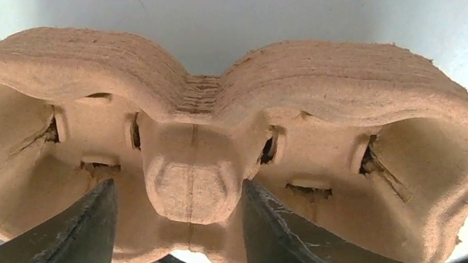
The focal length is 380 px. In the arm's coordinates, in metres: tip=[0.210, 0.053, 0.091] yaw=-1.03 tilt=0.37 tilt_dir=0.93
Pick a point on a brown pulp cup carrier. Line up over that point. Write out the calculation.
Brown pulp cup carrier: pixel (379, 176)
Going straight down, the gripper lands at: (178, 186)
Error right in the image: about 0.080 m
Error up in the image: about 0.000 m
Image right, in the arm's axes = (cos(yaw), sin(yaw)) = (cos(-1.03), sin(-1.03)) = (0.515, -0.857)
Image up, in the arm's axes = (-sin(yaw), cos(yaw)) = (0.857, 0.515)
Move = error right * image right + error up * image up = 0.080 * (0.515, -0.857) + 0.000 * (0.857, 0.515) = (0.041, -0.069) m
New position = tip + move = (0.210, 0.053) + (0.041, -0.069) = (0.251, -0.016) m
Distance to move = sqrt(0.041^2 + (-0.069)^2) = 0.080 m
Lined up before the move (within 0.02 m)? 0.080 >= 0.02, so no
